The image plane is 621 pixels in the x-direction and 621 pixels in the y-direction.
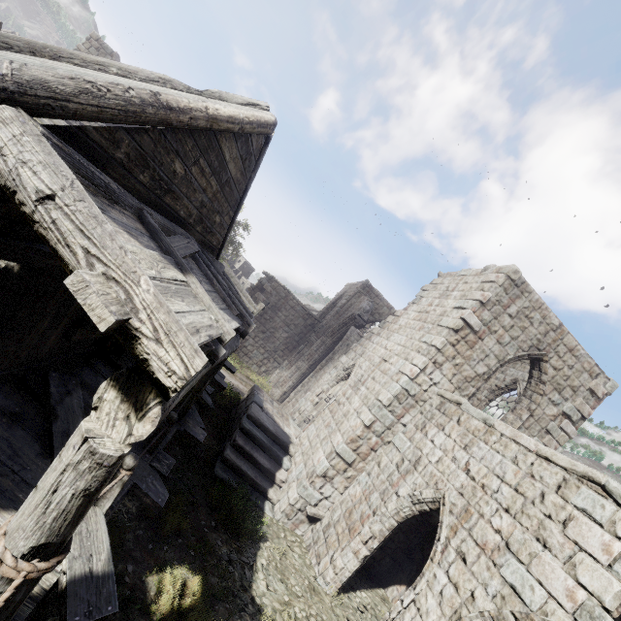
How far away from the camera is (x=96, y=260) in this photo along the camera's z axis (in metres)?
2.31

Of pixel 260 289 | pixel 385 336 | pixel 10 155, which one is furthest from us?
pixel 260 289

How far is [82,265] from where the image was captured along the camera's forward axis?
7.50 feet

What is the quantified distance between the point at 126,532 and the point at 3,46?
7727mm

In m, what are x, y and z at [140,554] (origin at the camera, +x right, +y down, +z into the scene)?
(-2.80, 4.01, 5.10)

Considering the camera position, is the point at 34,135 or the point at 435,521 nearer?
the point at 34,135

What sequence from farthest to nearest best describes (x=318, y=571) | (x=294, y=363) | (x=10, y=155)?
(x=294, y=363) → (x=318, y=571) → (x=10, y=155)

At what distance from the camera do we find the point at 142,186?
4699 millimetres

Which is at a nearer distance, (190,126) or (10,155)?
(10,155)

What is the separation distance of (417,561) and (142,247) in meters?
12.0

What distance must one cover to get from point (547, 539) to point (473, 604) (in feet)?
5.51

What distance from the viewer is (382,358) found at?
12023 mm

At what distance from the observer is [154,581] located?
4820mm

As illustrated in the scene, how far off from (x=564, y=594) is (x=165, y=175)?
870 centimetres

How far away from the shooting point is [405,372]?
10078mm

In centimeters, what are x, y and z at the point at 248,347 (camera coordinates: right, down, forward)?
(-465, 282, 2344)

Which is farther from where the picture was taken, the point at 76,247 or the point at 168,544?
the point at 168,544

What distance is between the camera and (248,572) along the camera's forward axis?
251 inches

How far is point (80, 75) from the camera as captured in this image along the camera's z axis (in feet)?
9.32

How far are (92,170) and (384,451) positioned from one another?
32.8 ft

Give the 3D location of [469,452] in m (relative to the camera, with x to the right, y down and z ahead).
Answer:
(3.84, 3.44, 7.52)

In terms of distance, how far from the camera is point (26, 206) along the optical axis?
88.0 inches

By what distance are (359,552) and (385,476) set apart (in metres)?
1.97
